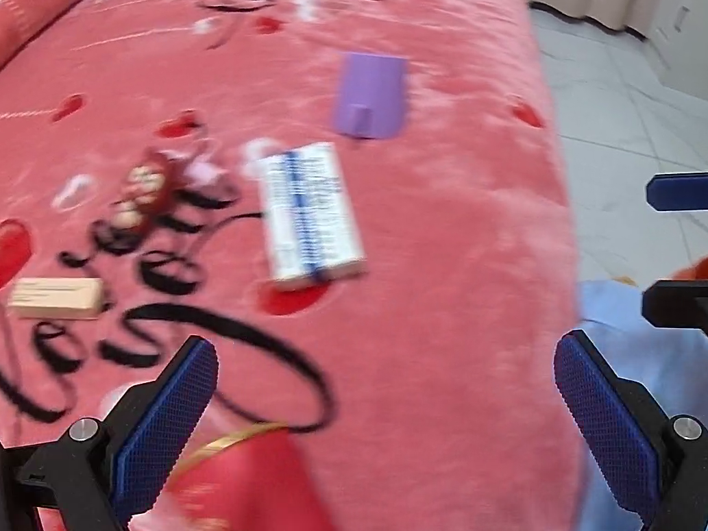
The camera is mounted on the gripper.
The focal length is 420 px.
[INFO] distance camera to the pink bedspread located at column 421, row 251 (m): 0.294
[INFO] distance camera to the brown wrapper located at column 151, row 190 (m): 0.288
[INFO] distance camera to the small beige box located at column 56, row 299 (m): 0.245
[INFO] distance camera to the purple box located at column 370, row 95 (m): 0.348
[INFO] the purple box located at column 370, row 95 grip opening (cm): 6.3
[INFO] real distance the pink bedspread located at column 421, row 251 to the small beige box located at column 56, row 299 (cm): 28.0
